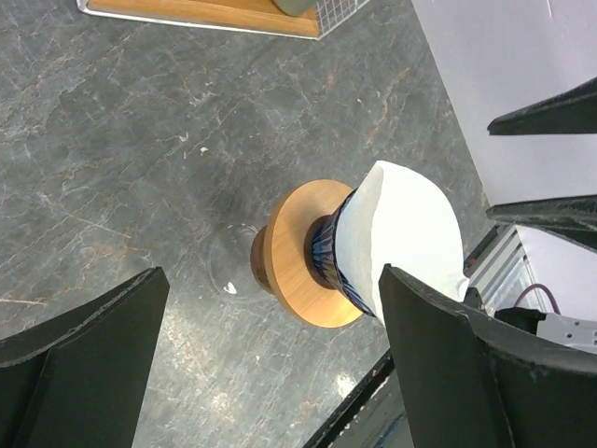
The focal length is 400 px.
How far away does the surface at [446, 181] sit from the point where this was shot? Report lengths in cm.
Approximately 70.6 centimetres.
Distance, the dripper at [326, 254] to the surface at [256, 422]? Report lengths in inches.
Straight line: 10.0 inches.
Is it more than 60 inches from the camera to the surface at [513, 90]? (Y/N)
N.
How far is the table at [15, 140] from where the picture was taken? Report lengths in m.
That's 0.321 metres.
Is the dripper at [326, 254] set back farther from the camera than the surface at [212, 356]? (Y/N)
N.
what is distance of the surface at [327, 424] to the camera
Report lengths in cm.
Depth: 49.3 centimetres.
